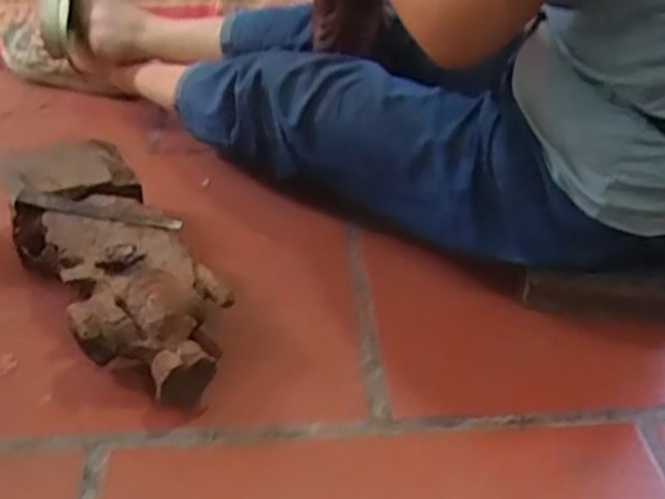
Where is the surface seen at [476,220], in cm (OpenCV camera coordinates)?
(14.9, -3.0, 80.0)

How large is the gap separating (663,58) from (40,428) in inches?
26.00

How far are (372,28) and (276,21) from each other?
186 mm

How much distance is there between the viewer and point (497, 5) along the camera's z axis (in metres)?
0.673

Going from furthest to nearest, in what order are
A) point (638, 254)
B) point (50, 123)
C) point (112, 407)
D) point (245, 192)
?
point (50, 123)
point (245, 192)
point (638, 254)
point (112, 407)

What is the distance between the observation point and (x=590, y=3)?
0.686 m

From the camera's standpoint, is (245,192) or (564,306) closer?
(564,306)

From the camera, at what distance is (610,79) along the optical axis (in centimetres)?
72.1

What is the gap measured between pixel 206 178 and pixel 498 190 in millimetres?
410

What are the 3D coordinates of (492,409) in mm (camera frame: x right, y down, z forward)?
(164, 164, 797)

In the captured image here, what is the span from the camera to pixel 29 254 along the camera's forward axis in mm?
812

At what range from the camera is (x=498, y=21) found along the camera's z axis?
2.283 feet

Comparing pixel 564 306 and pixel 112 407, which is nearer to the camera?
pixel 112 407

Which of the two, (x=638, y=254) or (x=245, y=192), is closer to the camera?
(x=638, y=254)

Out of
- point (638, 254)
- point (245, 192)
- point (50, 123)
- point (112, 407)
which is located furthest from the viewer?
point (50, 123)

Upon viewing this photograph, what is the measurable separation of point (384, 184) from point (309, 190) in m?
0.140

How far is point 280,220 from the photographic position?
3.079ft

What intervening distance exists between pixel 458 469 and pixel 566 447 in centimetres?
10.6

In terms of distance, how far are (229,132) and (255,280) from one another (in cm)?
18.4

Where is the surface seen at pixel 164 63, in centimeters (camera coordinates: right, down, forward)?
(-23.2, -25.7, 109.4)

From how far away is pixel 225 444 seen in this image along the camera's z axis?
28.04 inches

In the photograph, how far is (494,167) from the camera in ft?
2.497

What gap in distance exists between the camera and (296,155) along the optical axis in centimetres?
89.2
